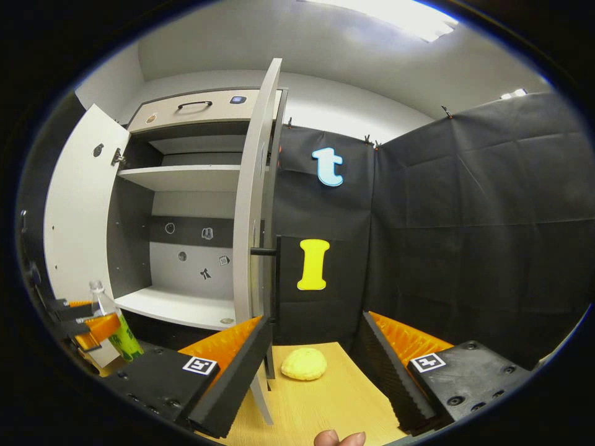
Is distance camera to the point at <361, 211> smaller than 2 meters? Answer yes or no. yes
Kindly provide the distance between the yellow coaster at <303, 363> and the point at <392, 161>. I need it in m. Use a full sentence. Measured in 3D, the distance from the yellow coaster at <303, 363> to the point at <392, 161> is 1.265 meters.
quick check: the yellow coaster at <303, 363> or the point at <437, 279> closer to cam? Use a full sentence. Of the yellow coaster at <303, 363> and the point at <437, 279>, the camera is closer to the yellow coaster at <303, 363>.
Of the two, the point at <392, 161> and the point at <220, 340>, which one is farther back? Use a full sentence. Comparing the point at <220, 340> and the point at <392, 161>, the more distant object is the point at <392, 161>.
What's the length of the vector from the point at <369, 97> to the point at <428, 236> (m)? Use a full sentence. The point at <369, 97> and the point at <428, 236> sit about 2.238 meters from each other.
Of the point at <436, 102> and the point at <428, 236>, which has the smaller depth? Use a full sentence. Between the point at <428, 236> and the point at <436, 102>, the nearer to the camera turns out to be the point at <428, 236>.
